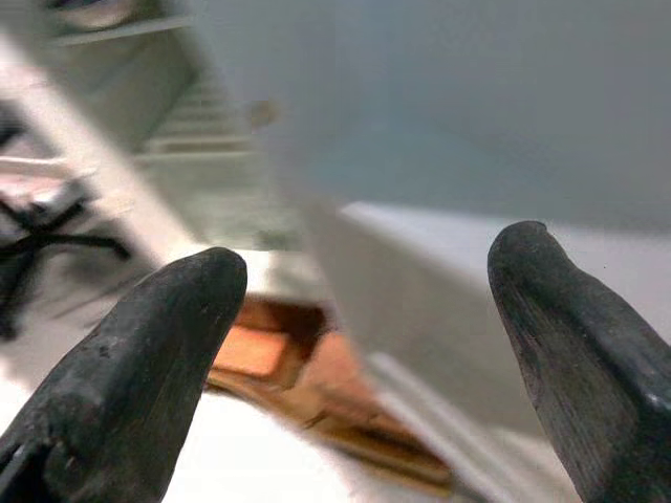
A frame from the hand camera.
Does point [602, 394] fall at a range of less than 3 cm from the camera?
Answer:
No
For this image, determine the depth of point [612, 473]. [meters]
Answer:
~0.062 m
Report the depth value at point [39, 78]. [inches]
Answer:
~21.4 in
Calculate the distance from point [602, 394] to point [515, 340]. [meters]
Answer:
~0.028 m
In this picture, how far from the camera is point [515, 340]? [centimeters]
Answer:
~9.0 cm
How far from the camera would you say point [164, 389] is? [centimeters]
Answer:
~6.6 cm
